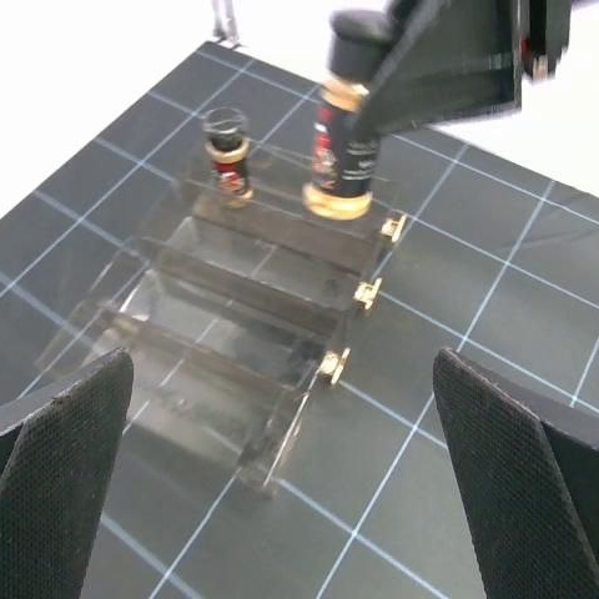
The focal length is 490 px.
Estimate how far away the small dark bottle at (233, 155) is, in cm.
49.0
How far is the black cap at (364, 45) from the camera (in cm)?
23.7
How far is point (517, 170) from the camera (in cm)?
57.6
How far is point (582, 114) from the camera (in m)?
0.571
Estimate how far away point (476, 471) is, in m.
0.118
